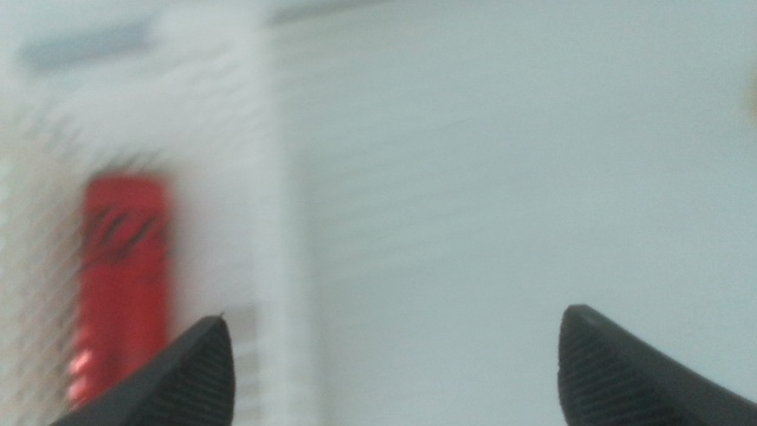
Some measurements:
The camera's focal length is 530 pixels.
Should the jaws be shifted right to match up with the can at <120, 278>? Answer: No
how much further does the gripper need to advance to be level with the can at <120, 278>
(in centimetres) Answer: About 20.5 cm
